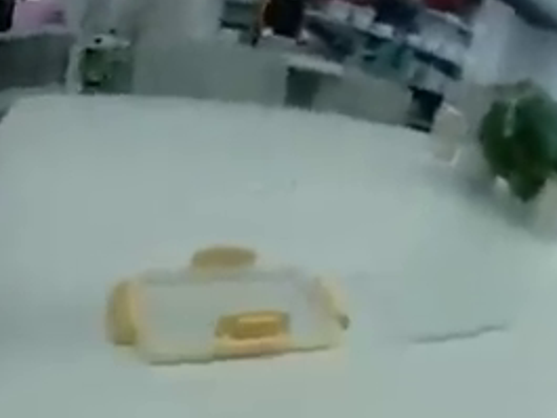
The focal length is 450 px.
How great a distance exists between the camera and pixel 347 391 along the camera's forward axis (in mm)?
320

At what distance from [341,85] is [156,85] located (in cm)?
212.0

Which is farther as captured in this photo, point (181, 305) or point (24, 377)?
point (181, 305)

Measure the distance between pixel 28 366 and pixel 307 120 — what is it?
3.352 ft

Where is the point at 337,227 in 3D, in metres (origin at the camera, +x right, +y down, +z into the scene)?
(0.077, 0.024, 0.589)

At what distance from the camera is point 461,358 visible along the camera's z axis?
38.7 centimetres

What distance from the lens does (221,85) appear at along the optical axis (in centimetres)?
123.4

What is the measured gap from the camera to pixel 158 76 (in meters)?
1.155

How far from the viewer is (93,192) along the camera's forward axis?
0.561 m

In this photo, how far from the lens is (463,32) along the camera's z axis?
5349mm

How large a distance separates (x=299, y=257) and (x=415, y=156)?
0.727m

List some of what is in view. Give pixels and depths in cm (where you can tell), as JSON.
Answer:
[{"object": "potted plant", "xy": [551, 152], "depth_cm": 77.6}, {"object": "clear plastic food container", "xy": [228, 309]}]

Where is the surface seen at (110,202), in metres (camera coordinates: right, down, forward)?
(-0.210, -0.016, 0.537)

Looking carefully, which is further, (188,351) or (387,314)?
(387,314)

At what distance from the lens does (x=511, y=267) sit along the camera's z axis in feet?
2.021

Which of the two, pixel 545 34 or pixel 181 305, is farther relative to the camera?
pixel 545 34

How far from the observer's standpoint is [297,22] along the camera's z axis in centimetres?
435.3

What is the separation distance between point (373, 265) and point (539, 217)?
0.534 metres
